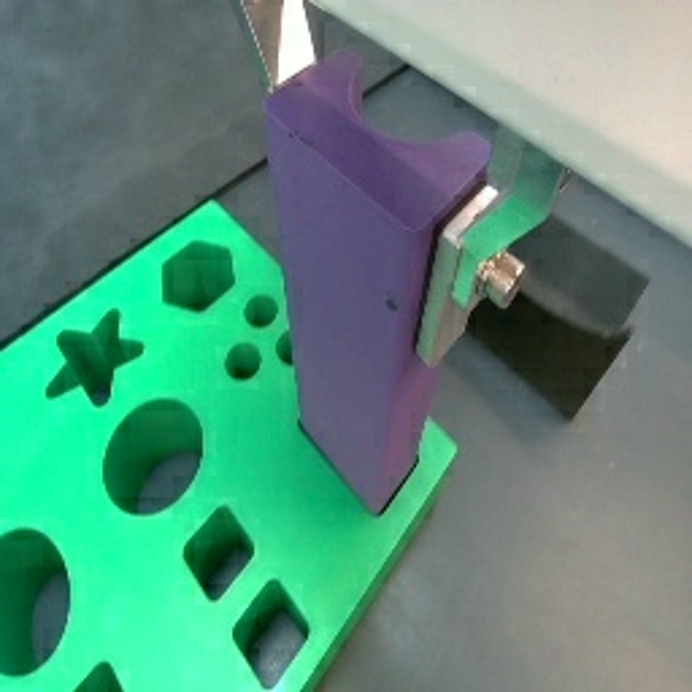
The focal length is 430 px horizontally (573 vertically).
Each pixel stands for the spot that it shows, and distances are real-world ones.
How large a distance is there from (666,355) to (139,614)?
0.392m

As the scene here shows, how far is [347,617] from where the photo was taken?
0.196 meters

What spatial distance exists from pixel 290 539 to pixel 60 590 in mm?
143

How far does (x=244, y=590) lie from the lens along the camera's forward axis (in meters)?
0.199

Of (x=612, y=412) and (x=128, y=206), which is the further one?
(x=128, y=206)

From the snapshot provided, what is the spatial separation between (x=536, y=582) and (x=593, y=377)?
0.346 ft

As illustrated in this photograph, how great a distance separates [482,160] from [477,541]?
0.667ft

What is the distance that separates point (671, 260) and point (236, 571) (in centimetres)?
42.4

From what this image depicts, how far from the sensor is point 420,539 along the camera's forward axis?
0.263 m

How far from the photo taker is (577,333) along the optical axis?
10.60 inches

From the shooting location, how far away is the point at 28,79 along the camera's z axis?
0.317 metres

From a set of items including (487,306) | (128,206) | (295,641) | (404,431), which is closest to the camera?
(404,431)

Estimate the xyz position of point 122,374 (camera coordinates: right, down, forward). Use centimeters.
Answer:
(-12.9, 1.1, 25.2)

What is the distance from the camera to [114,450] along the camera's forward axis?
0.237 metres

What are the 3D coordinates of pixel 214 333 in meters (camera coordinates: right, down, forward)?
(-0.078, -0.007, 0.268)

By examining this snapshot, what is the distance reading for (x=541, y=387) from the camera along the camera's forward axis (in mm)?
311

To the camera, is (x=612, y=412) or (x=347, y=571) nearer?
(x=347, y=571)

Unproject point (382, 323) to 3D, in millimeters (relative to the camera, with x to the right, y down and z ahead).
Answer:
(14, -6, 130)

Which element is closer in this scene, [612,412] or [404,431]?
[404,431]

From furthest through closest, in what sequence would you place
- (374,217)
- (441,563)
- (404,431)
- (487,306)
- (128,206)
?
(128,206) > (487,306) > (441,563) > (404,431) > (374,217)

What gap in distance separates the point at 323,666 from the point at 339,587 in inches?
1.33

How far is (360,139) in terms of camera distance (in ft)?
0.388

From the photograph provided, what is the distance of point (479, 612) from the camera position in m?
0.244
